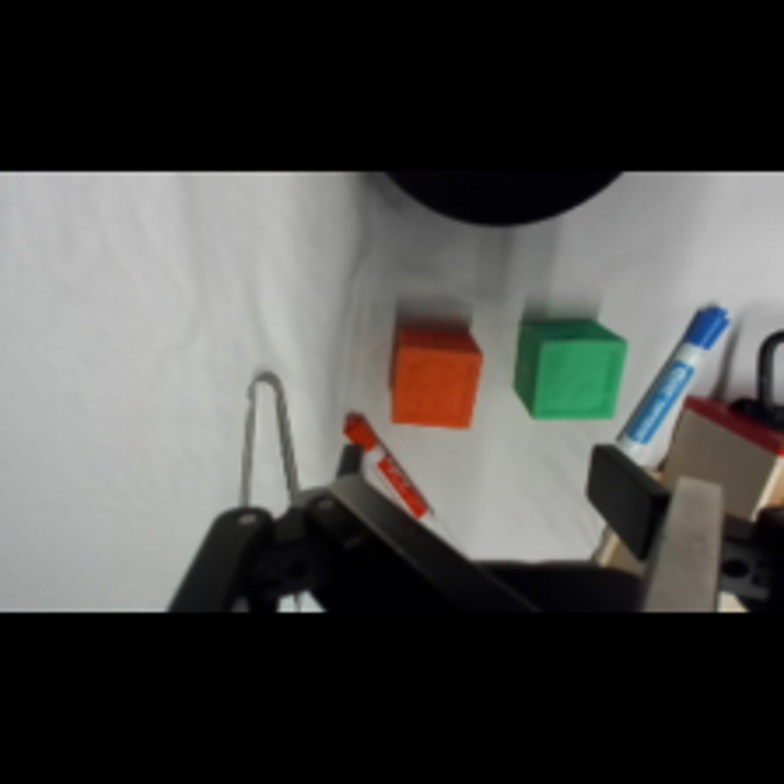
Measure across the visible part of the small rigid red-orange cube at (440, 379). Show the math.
Real span ≈ 5.6 cm
Edges: (395, 375), (478, 383)
Apparent span = √((478 - 395)² + (383 - 375)²) = 83 px
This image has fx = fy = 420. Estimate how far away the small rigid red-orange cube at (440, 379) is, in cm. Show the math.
Distance = focal length · real span / apparent span = 420 · 5.6 / 83 = 28.3 cm
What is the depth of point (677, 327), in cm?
32.0
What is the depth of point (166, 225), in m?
0.291
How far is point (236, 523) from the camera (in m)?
0.099
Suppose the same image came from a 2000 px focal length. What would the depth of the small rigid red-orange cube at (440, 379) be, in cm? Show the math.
Distance = focal length · real span / apparent span = 2000 · 5.6 / 83 = 134.9 cm
